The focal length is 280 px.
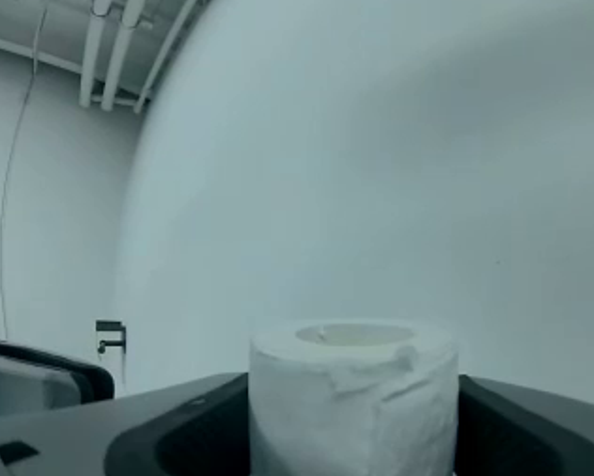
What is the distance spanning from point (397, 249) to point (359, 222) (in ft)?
0.12

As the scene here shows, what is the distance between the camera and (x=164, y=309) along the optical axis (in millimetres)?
546

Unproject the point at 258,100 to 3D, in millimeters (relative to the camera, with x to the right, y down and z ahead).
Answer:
(-55, -178, 356)

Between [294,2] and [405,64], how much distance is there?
30.0 cm

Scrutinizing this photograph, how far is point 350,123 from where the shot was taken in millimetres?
208

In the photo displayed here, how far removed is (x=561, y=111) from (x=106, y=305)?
2.33 metres

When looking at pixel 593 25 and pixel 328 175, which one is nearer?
pixel 593 25

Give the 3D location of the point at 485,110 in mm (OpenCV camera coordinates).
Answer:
(100, -71, 124)

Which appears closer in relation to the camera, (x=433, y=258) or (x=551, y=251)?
(x=551, y=251)

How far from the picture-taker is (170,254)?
0.56 metres

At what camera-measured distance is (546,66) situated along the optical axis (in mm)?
97

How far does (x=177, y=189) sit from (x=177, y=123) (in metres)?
0.32

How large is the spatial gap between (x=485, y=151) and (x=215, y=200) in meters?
0.35

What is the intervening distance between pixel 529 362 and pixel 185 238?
0.50 m

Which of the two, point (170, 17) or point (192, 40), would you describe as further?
point (170, 17)

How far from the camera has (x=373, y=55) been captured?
7.95 inches

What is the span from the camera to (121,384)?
1.06m

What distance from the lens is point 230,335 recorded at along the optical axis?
0.31 meters

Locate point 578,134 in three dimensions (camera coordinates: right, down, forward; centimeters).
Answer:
(12.5, -4.9, 8.5)

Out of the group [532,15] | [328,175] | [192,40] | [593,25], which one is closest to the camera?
[593,25]

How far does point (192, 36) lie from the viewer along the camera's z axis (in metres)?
1.18

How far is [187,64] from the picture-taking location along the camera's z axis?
39.58 inches

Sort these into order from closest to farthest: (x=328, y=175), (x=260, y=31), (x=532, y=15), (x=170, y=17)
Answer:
(x=532, y=15) < (x=328, y=175) < (x=260, y=31) < (x=170, y=17)
